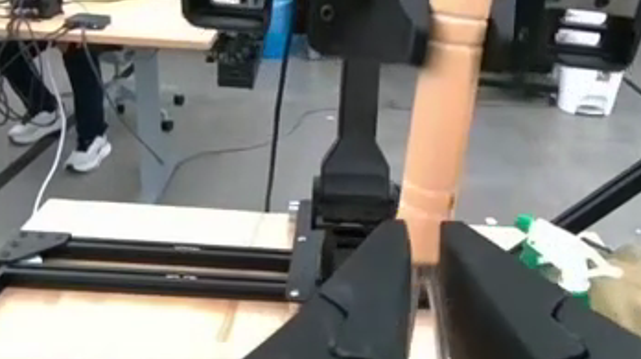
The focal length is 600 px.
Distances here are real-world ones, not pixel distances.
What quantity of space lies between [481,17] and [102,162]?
2.76 metres

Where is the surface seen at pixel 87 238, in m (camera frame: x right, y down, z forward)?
(-0.268, 0.067, 0.719)

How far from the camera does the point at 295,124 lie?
3.29 metres

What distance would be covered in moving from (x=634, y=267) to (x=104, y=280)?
1.765 ft

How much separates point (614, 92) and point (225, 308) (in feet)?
12.02

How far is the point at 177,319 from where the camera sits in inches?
24.96

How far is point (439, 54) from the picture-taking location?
15.7 centimetres

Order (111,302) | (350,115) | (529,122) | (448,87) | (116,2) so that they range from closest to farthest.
1. (448,87)
2. (350,115)
3. (111,302)
4. (116,2)
5. (529,122)

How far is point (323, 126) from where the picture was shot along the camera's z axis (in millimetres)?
3291

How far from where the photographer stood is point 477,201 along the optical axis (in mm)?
2645

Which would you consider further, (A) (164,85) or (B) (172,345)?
(A) (164,85)

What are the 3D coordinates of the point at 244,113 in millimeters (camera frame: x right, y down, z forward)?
(-417, -371, 3347)

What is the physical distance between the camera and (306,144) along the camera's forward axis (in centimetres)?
308.0

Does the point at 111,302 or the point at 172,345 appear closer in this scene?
the point at 172,345

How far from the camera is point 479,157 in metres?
3.07

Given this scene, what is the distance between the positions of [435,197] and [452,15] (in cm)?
5.2

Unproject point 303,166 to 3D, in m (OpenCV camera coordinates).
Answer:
(-0.077, -0.064, 2.844)

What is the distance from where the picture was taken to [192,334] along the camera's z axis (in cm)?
61.6

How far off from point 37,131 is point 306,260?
8.556 ft

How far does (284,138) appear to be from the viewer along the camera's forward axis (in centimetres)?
312.5

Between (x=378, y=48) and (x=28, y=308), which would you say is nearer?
(x=378, y=48)

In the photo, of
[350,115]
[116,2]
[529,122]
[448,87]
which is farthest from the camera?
[529,122]

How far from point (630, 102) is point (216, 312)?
410.6 cm
